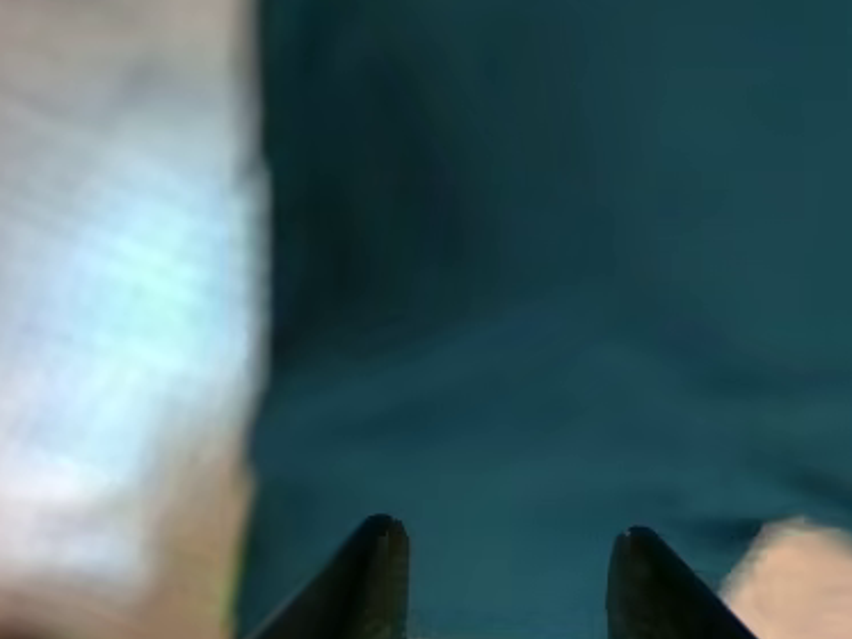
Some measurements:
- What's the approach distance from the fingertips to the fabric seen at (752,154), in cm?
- 11.3 cm along the approach axis.
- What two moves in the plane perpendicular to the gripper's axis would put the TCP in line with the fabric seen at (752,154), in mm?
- Go 61 mm to the right and 21 mm up.
